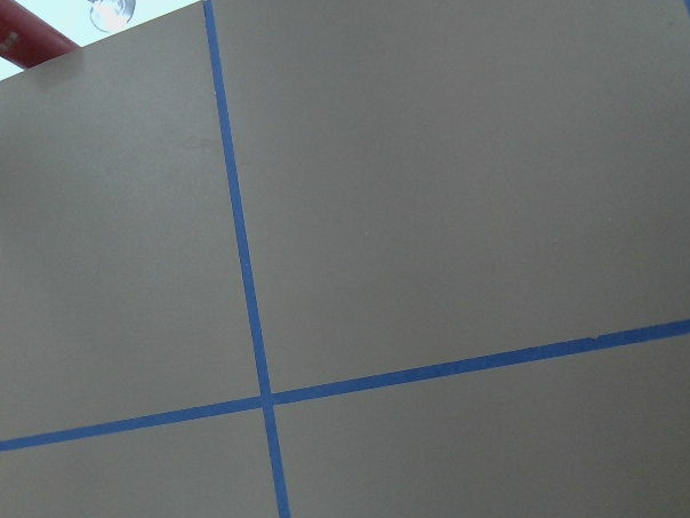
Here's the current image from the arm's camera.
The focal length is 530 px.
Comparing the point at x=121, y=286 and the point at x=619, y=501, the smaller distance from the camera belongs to the point at x=619, y=501.
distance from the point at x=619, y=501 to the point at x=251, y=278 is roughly thirty-four centimetres
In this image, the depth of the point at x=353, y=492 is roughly forty-three centimetres.
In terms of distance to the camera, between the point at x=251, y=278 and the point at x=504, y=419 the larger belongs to the point at x=251, y=278.
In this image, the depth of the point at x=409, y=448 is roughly forty-three centimetres.
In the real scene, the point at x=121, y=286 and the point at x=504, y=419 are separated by thirty-seven centimetres, point to point.
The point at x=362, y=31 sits forty-eight centimetres from the camera.
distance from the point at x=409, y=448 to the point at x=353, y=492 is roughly six centimetres
